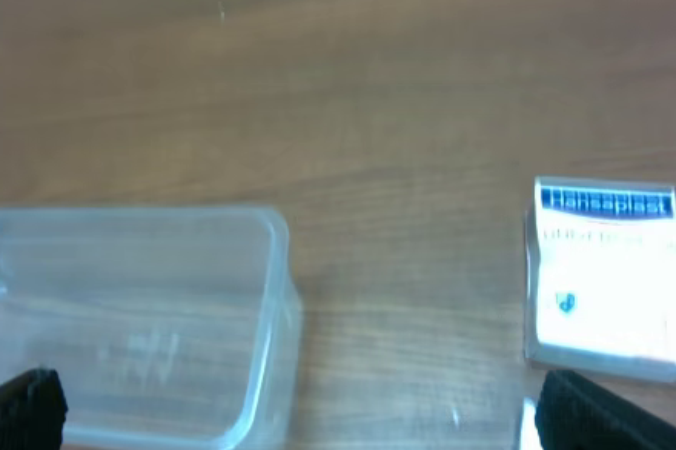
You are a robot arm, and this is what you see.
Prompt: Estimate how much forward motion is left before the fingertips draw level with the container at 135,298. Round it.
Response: approximately 10 inches

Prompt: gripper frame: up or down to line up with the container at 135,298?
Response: down

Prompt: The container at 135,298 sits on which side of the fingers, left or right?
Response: left

